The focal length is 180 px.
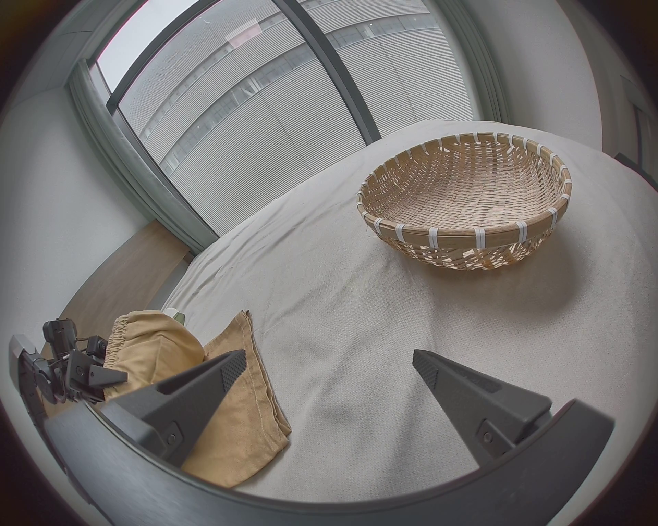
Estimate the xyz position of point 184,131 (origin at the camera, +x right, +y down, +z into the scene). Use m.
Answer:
(-1.003, -0.926, 0.841)

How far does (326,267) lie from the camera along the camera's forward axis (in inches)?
11.93

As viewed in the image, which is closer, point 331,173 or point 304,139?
point 331,173

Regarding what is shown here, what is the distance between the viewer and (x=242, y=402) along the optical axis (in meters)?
0.19

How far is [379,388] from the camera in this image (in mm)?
133

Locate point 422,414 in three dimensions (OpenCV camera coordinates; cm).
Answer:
(7.3, 11.6, 10.1)

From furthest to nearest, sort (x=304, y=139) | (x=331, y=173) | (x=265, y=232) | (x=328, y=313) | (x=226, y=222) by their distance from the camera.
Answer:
(x=226, y=222)
(x=304, y=139)
(x=331, y=173)
(x=265, y=232)
(x=328, y=313)

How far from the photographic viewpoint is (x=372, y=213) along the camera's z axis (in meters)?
0.27

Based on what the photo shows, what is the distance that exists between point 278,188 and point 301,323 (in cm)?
115.8

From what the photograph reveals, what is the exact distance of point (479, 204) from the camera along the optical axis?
21.3cm

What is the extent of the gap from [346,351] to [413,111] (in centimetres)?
136.4

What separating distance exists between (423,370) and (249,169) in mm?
1358

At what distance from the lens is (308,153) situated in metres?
1.06

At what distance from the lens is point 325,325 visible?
21.7 centimetres

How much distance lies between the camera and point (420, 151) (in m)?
0.27

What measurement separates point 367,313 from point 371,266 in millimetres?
75

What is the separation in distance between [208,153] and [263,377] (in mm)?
1412

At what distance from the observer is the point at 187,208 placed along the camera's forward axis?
1.11 meters

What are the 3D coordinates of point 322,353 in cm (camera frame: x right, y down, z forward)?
(-0.6, 10.3, 19.1)

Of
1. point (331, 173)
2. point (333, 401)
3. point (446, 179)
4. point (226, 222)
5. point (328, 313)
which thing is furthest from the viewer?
point (226, 222)

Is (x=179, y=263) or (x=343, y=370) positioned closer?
(x=343, y=370)

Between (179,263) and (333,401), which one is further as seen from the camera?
(179,263)

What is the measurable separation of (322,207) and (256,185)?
2.921ft
